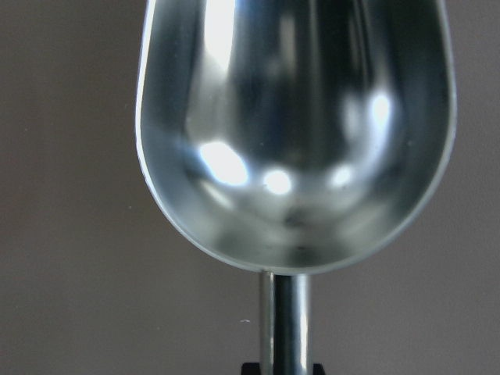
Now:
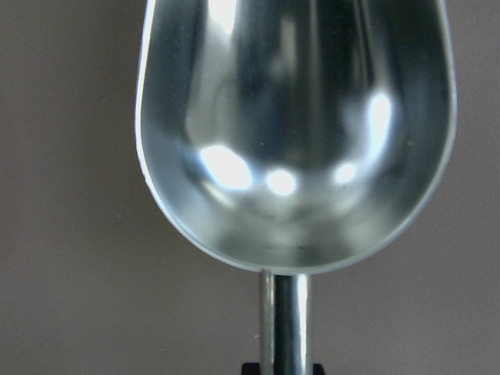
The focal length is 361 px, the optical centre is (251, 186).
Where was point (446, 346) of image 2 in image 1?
[399, 340]
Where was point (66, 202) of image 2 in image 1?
[80, 193]
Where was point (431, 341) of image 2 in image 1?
[387, 335]
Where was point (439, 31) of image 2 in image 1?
moved
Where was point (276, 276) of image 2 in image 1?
moved
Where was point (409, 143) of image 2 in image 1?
moved
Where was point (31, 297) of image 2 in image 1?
[39, 274]
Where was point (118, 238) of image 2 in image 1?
[124, 228]
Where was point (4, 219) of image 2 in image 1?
[21, 203]
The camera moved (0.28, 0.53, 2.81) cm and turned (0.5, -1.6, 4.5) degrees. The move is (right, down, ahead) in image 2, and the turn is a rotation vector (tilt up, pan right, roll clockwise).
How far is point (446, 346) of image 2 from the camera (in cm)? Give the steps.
In image 1: (399, 340)
Lens distortion: small
With the camera's turn undone = (399, 340) rotated by (-0.5, 1.6, -4.5) degrees = (423, 333)
Parallax in x = 423 - 446 = -23 px
Pixels from centre = 423 - 251 = 172 px
Depth = (focal length · move right - pixels from centre · move ahead) / parallax = (361 · 0.28 - 172 · 2.81) / (-23) = (101.08 - 483.32) / (-23) = -382.24 / (-23) = 16.6 cm
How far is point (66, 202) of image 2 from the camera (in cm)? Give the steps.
In image 1: (80, 193)
Lens distortion: small
With the camera's turn undone = (80, 193) rotated by (-0.5, 1.6, -4.5) degrees = (93, 209)
Parallax in x = 93 - 66 = 27 px
Pixels from centre = 93 - 251 = -158 px
Depth = (focal length · move right - pixels from centre · move ahead) / parallax = (361 · 0.28 - (-158) · 2.81) / 27 = (101.08 - (-443.98)) / 27 = 545.06 / 27 = 20.2 cm
